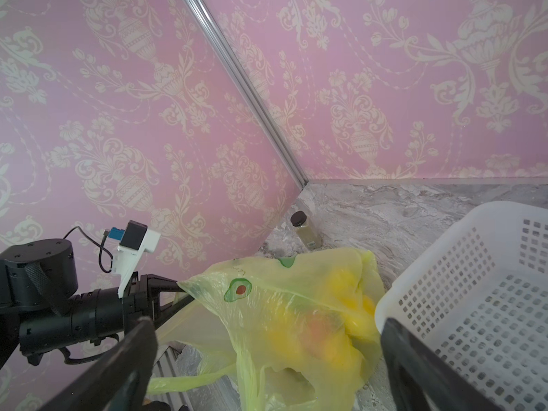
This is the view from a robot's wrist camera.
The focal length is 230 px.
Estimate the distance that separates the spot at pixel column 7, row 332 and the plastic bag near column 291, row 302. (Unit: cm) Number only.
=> 34.5
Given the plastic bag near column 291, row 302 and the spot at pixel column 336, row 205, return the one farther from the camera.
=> spot at pixel column 336, row 205
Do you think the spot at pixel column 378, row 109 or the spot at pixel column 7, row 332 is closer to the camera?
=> spot at pixel column 7, row 332
